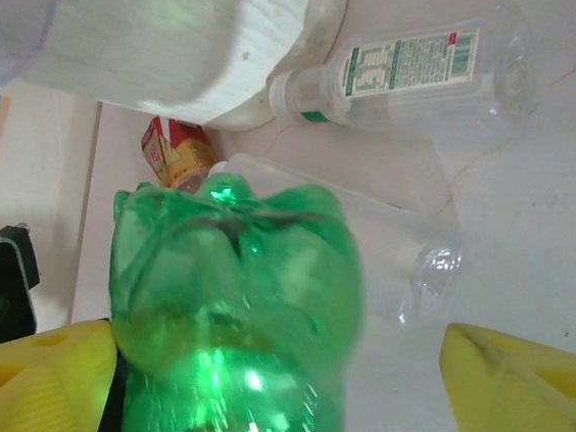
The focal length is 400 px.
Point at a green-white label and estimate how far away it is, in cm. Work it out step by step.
Pixel: (432, 60)
Endpoints: (342, 73), (475, 54)
Size in pixels = √((475 - 342)² + (73 - 54)²) = 134 px
Actual size ≈ 7.3 cm
Distance from the camera = focal length · actual size / size in pixels = 400 · 7.3 / 134 = 21.8 cm
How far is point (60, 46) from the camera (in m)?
0.222
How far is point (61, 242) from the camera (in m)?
0.658
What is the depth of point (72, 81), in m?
0.258
